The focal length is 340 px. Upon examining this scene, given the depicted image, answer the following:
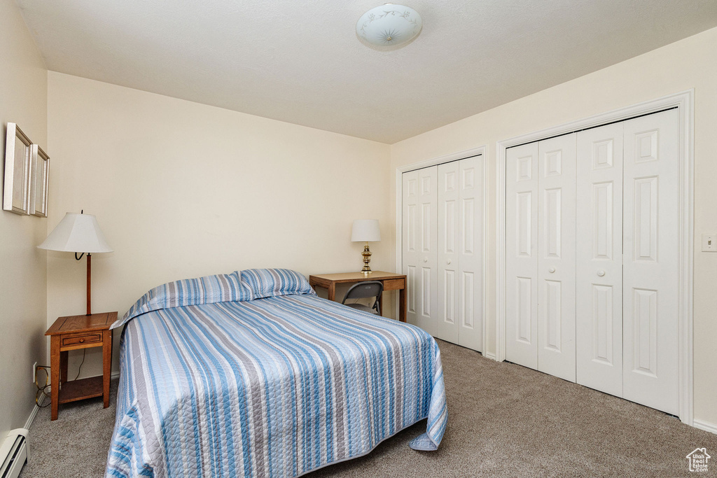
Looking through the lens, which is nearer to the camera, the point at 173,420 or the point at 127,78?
the point at 173,420

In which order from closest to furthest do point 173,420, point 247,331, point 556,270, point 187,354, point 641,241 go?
point 173,420 → point 187,354 → point 247,331 → point 641,241 → point 556,270

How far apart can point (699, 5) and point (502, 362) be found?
2.77 metres

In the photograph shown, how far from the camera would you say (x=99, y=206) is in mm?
2729

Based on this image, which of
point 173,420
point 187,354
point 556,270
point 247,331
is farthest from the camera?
point 556,270

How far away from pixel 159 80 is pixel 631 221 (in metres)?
3.64

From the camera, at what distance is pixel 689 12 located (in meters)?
1.86

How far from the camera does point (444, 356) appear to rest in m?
3.30

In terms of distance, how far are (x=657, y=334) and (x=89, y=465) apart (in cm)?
337

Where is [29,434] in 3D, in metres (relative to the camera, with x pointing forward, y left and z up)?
(1.97, 1.89, -1.12)

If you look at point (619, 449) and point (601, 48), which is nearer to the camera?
point (619, 449)

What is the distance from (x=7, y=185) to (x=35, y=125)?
853 mm

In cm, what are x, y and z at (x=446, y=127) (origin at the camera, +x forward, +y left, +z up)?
(370, -95, 121)

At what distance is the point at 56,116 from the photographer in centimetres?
258

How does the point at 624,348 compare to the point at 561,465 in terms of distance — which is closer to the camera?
the point at 561,465

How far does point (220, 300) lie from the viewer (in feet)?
9.08

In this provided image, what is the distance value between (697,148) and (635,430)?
1.73m

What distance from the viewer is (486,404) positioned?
7.73ft

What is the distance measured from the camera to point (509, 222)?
315cm

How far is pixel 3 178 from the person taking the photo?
170 centimetres

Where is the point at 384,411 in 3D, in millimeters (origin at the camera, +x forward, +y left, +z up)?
(1760, -135, -882)

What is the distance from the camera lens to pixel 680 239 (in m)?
2.15

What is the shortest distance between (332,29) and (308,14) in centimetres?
19
